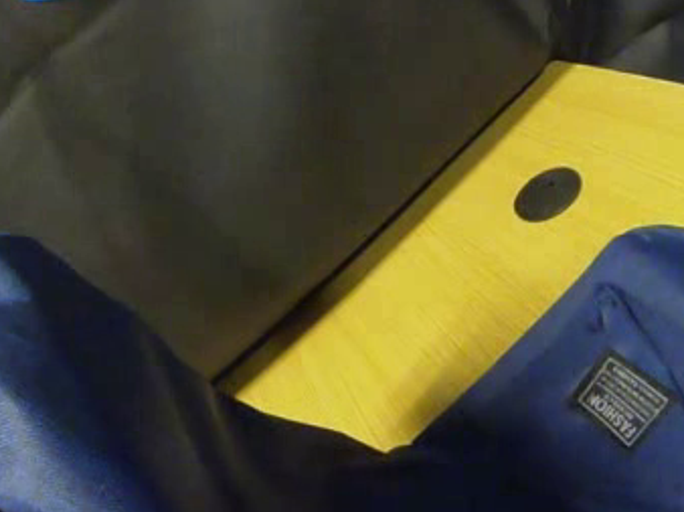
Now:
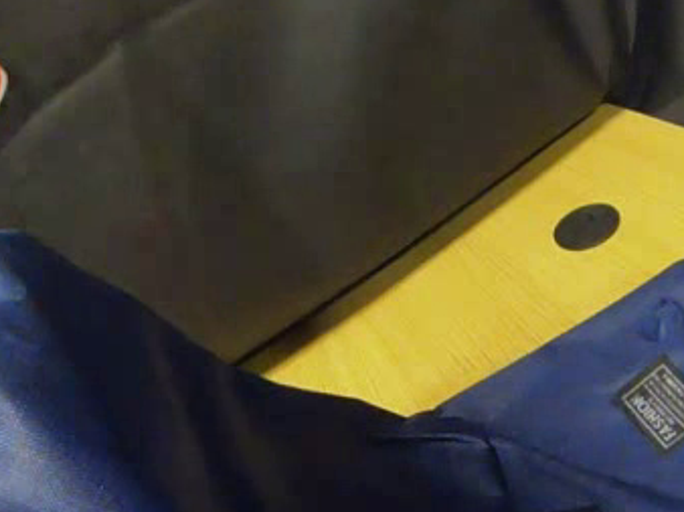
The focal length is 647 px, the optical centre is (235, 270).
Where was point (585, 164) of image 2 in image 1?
[540, 127]
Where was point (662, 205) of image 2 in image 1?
[624, 160]
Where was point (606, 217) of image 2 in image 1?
[566, 181]
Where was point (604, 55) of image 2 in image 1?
[541, 12]
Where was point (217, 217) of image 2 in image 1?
[161, 240]
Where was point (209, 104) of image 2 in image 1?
[130, 126]
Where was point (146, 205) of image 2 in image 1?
[86, 239]
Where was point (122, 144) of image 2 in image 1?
[49, 181]
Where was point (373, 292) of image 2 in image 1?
[339, 293]
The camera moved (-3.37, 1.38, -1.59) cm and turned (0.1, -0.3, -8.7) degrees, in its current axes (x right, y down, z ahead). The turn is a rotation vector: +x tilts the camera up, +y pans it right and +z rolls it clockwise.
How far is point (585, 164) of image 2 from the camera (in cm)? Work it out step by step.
Same point in image 1: (540, 127)
Lens distortion: too large to triangulate
Depth ≈ 51.0 cm
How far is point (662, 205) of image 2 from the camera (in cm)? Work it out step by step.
Same point in image 1: (624, 160)
Lens distortion: too large to triangulate
Depth ≈ 42.0 cm
